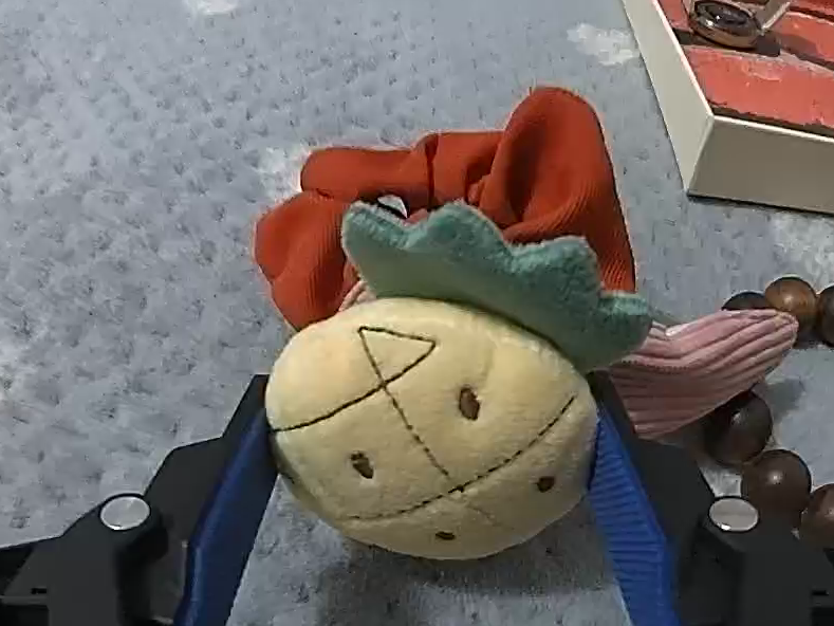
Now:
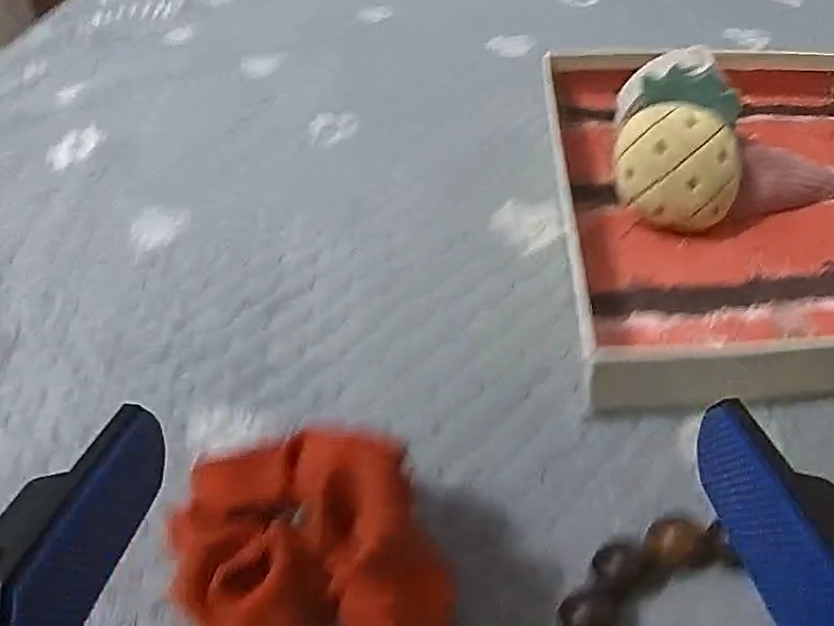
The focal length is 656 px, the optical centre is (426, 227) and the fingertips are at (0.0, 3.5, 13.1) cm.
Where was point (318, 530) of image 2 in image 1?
[498, 193]
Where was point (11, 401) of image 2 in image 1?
[37, 135]
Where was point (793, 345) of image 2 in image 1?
out of view
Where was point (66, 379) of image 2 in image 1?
[109, 114]
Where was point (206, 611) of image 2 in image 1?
[334, 304]
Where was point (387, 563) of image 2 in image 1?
[588, 221]
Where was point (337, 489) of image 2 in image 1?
[526, 146]
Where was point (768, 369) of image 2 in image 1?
out of view
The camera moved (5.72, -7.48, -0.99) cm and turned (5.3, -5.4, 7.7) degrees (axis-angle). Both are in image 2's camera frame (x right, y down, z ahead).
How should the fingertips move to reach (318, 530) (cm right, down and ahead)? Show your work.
In image 1: (498, 193)
Lens distortion: too large to triangulate
Depth ≈ 15.5 cm
Right of the camera ≈ -2.8 cm
Down from the camera ≈ 7.8 cm
Offset = (right, down, depth) - fingertips = (-2.8, 7.8, 15.5) - (0.0, 3.5, 13.1) = (-2.8, 4.3, 2.4) cm
Between the fingers? no
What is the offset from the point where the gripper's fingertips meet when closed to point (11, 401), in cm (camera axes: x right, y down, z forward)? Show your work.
In image 1: (37, 135)
Lens distortion: too large to triangulate
Depth ≈ 24.9 cm
Right of the camera ≈ -19.1 cm
Down from the camera ≈ 8.0 cm
Offset = (right, down, depth) - fingertips = (-19.1, 8.0, 24.9) - (0.0, 3.5, 13.1) = (-19.1, 4.5, 11.8) cm
Between the fingers? no
